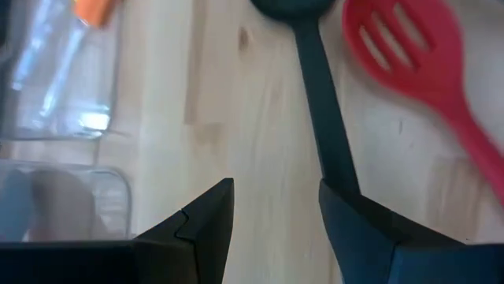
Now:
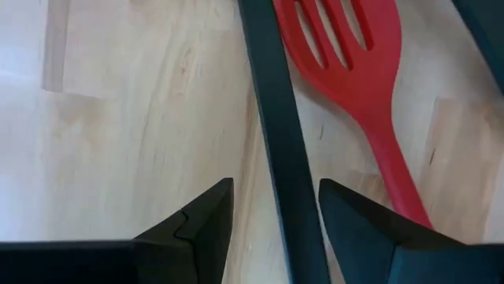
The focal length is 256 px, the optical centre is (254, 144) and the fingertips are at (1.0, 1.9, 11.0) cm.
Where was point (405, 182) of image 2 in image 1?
[496, 159]
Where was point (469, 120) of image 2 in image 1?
out of view
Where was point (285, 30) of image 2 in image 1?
[352, 51]
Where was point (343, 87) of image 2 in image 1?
[416, 86]
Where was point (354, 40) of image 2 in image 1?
[417, 47]
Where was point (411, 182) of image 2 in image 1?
[501, 158]
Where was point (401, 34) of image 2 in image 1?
[460, 34]
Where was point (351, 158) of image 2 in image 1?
[436, 145]
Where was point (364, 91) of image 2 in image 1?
[436, 85]
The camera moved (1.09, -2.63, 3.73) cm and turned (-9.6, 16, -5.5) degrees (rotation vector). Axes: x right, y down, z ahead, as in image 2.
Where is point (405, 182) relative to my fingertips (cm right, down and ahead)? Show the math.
Match in image 1: (496, 159)
Lens distortion: small
With the camera's turn undone = (496, 159) rotated by (9.6, -16, 5.5) degrees = (386, 133)
Parallax in y = 133 − 182 = -49 px
Pixels from centre = 133 − 144 = -11 px
Depth = (focal length × move down − pixels from centre × move ahead) ÷ parallax = (256 × (-2.63) − (-11) × 3.73) ÷ (-49) = (-673.28 − (-41.03)) ÷ (-49) = -632.25 ÷ (-49) = 12.9 cm
Right of the camera = (x − centre x) × depth ÷ focal length = (405 − 254) × 12.9 ÷ 256 = 7.6 cm
Down from the camera = (y − centre y) × depth ÷ focal length = (182 − 144) × 12.9 ÷ 256 = 1.9 cm
From the fingertips = (right, down, depth) − fingertips = (7.6, 1.9, 12.9) − (1.0, 1.9, 11.0) = (6.6, 0.0, 1.9) cm
Between the fingers? no
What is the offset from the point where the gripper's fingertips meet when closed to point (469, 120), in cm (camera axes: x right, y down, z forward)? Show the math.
Match in image 1: out of view, so can't triangulate
Depth by eye ≈ 14.0 cm
Right of the camera ≈ 12.0 cm
Down from the camera ≈ -1.3 cm
From the fingertips = (right, down, depth) − fingertips = (12.0, -1.3, 14.0) − (1.0, 1.9, 11.0) = (11.0, -3.2, 3.0) cm
Between the fingers? no
